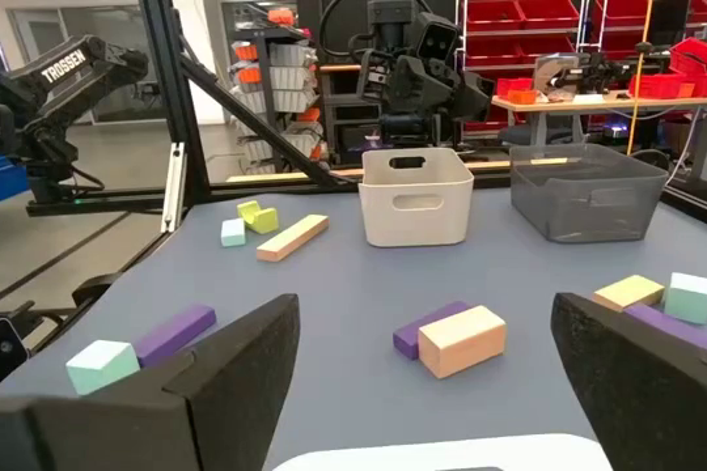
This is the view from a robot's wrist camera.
### After img = np.fliplr(img), which side of the purple block located at <406, 332> is the light teal cube located at <104, 364> on, right or left?
right

### If the arm jogs its gripper a bit to the right in the camera image, does that move it away from or toward the light teal cube located at <104, 364>?
away from

### If the purple bar located at <163, 342> swapped spots with whatever lies at the centre of the frame, would the centre item head left or right?
left

### If someone wants to set a spoon beside the purple bar located at <163, 342> on the side opposite the gripper, which side, right or left, in the camera's view should they use?
left

